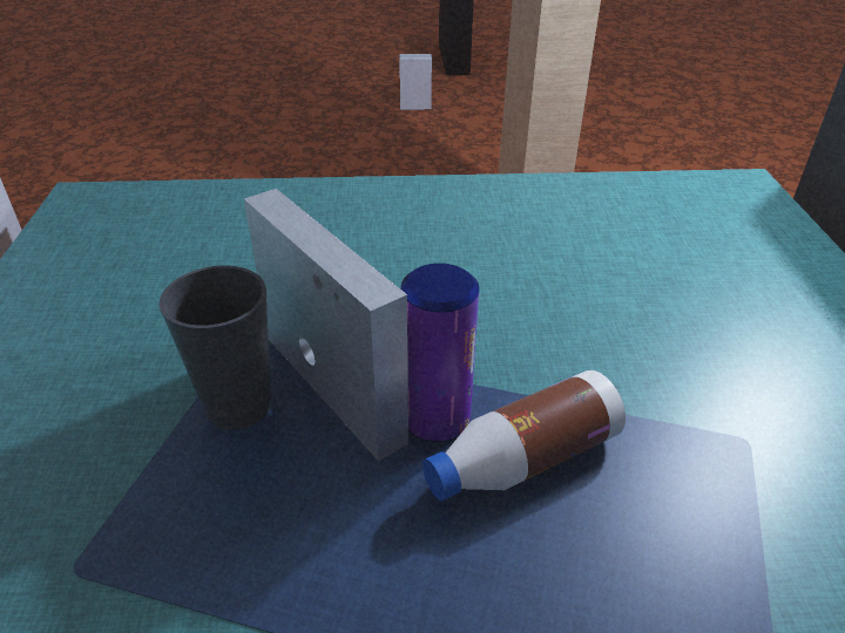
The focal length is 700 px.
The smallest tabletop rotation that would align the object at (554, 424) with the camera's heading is 60 deg.
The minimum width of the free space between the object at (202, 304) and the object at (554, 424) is 139 millimeters.
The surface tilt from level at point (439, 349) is 90 deg.
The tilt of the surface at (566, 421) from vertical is 53 deg.
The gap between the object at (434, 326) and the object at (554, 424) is 15 millimeters.
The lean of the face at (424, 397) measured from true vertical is 0 deg.
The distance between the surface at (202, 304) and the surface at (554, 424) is 274 millimeters.
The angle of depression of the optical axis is 39 deg.
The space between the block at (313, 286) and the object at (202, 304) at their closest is 21 millimeters.
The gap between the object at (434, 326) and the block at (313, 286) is 6 millimeters.
